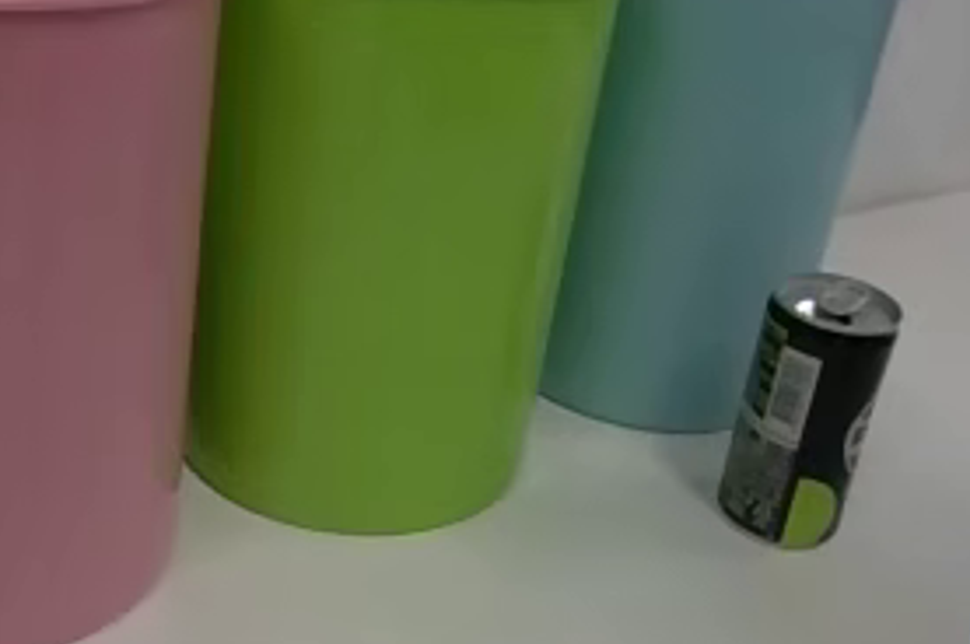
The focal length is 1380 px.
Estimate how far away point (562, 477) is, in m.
0.59
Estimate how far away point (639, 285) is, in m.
0.61
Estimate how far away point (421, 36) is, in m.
0.44
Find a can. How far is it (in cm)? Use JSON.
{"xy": [810, 397], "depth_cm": 52.7}
